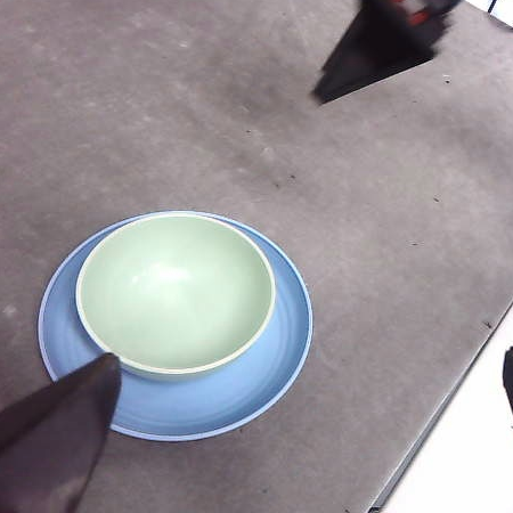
Q1. If the camera swivels sideways, in which direction, left or right, is the green bowl @ (174, 293) lost before it is ever centred?
a) right
b) left
A1. a

Q2. Which way must the camera pan, left or right, for the green bowl @ (174, 293) to arrive at the middle of the frame?
a) left
b) right
A2. a

